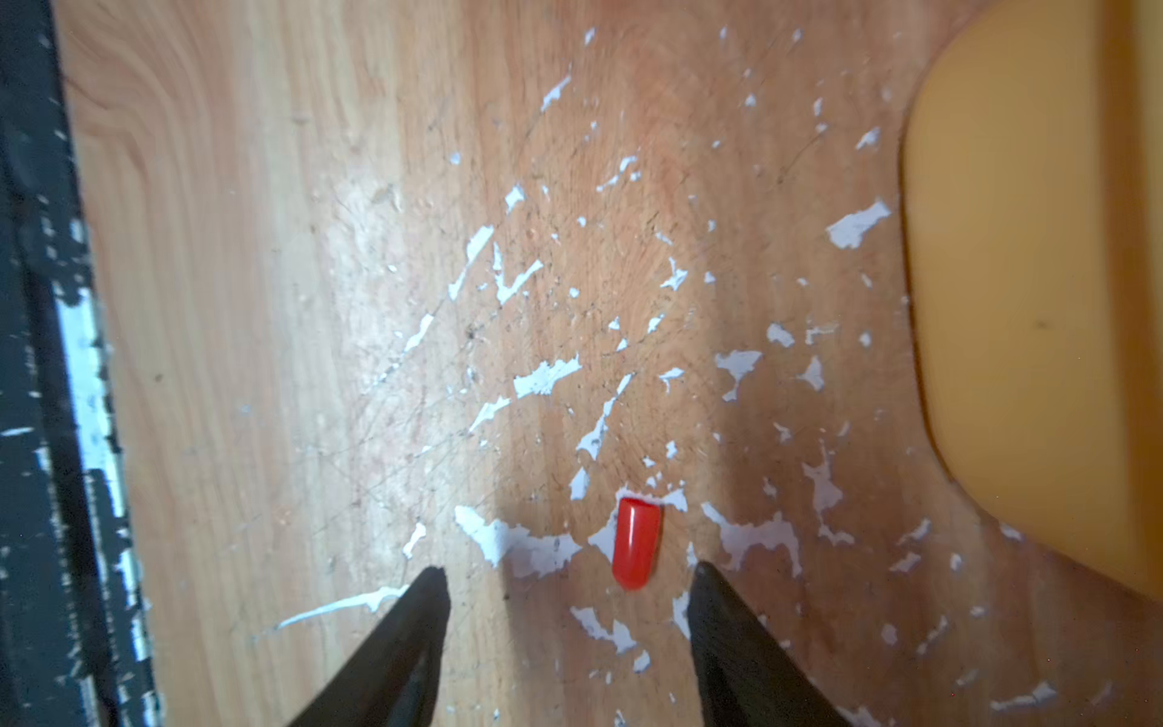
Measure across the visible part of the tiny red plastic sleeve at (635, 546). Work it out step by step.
Actual span ≈ 2.6 cm
Opposite edges: (631, 589), (641, 500)
Apparent span = √((641 - 631)² + (589 - 500)²) = 90 px
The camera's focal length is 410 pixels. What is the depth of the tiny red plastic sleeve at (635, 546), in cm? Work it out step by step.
Distance = focal length × actual span / apparent span = 410 × 2.6 / 90 = 11.8 cm
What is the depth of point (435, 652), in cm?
8.9
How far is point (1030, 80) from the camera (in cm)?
8.5
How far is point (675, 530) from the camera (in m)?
0.127
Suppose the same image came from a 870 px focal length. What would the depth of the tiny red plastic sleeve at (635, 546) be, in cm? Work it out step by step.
Distance = focal length × actual span / apparent span = 870 × 2.6 / 90 = 25.1 cm
